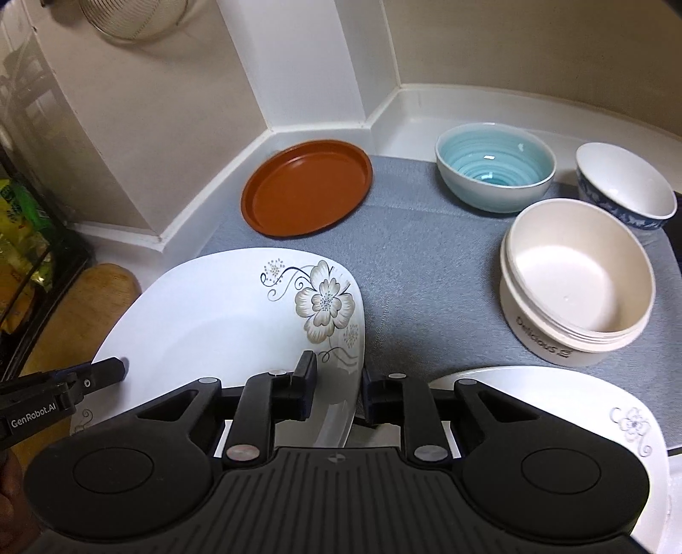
Who's closer to the camera, pixel column 481, row 512 or pixel column 593, row 395? pixel column 481, row 512
How far from the camera would you say pixel column 192, row 139 is? 31.0 centimetres
distance from camera to pixel column 376, row 76? 34.9 centimetres
Pixel column 527, row 280 and pixel column 395, row 269: which one is nearer to the camera? pixel column 527, row 280
